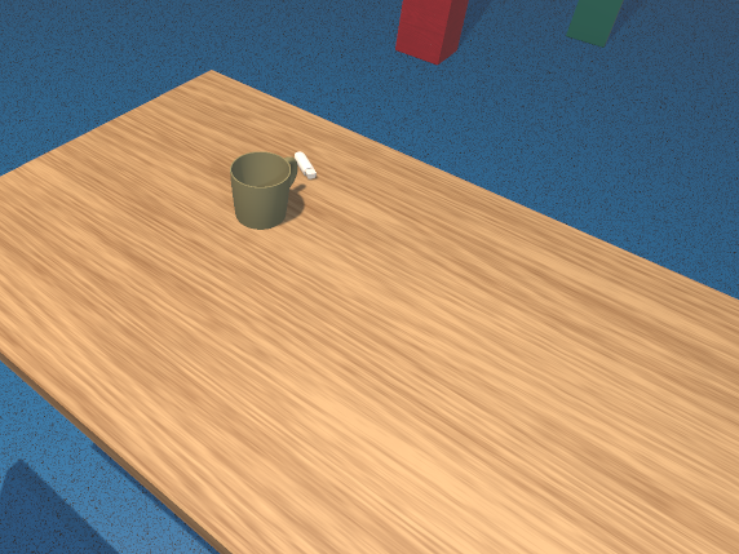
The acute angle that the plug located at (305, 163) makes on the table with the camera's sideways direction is 64°.
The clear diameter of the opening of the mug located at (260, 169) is 0.071 metres.
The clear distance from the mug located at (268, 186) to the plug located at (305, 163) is 0.034 metres.
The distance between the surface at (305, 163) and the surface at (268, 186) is 0.147 metres.
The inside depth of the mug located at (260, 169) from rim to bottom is 0.064 metres.
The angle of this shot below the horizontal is 46°.
